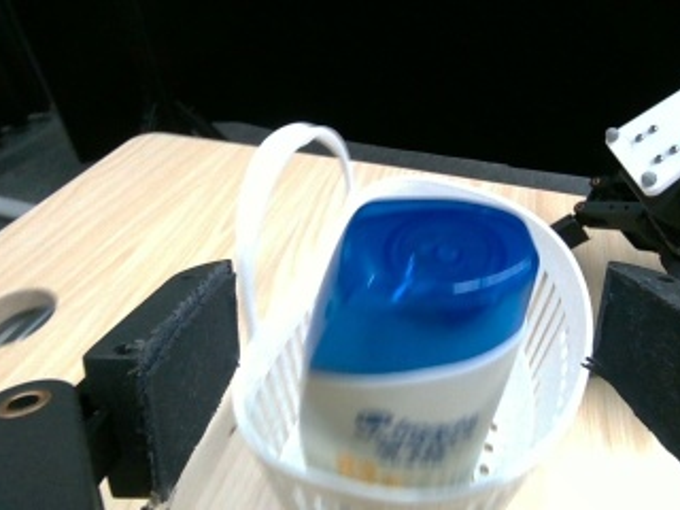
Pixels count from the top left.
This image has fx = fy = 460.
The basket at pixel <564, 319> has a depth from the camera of 19 centimeters.
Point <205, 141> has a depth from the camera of 50 centimeters.
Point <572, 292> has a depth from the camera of 19 centimeters.
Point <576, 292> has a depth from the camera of 18 centimeters.
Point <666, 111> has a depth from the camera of 22 centimeters.
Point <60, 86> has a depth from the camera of 139 centimeters.
